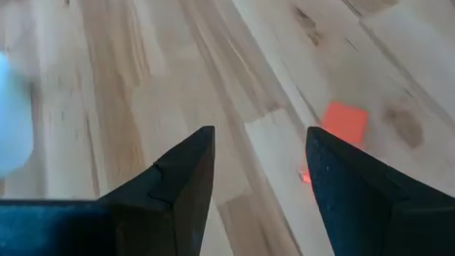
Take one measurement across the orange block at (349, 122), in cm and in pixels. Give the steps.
Real span ≈ 3.0 cm
Endpoints: (326, 111), (364, 130)
Apparent span = sqrt((364 - 326)^2 + (130 - 111)^2) = 42 px
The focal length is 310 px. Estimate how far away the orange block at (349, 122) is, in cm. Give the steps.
Depth = focal length * real span / apparent span = 310 * 3.0 / 42 = 22.1 cm
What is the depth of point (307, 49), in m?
0.276
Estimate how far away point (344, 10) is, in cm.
28.6
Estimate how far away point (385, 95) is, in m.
0.240
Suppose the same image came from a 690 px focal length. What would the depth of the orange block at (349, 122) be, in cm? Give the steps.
Depth = focal length * real span / apparent span = 690 * 3.0 / 42 = 49.3 cm
